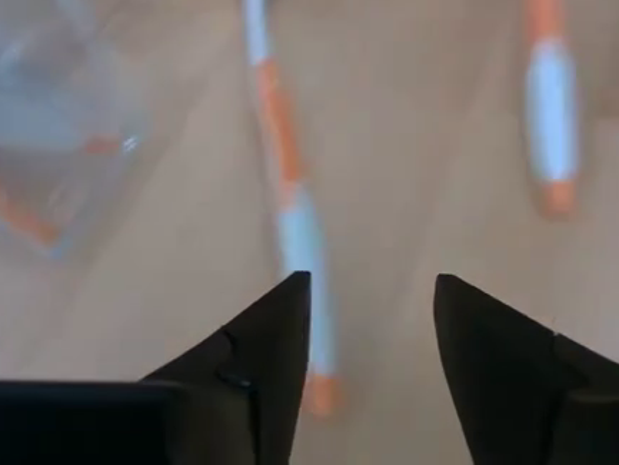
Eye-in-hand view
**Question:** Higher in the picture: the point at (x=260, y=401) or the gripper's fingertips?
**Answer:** In the picture, the gripper's fingertips appear higher than the point at (x=260, y=401).

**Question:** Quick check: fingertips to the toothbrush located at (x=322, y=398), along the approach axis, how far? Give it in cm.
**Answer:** Still 1.5 cm.

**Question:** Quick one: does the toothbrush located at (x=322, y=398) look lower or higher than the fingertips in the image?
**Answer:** The toothbrush located at (x=322, y=398) is lower in the image.

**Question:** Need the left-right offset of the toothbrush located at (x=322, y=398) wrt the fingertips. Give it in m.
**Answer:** Looks like 0.012 m to the left.

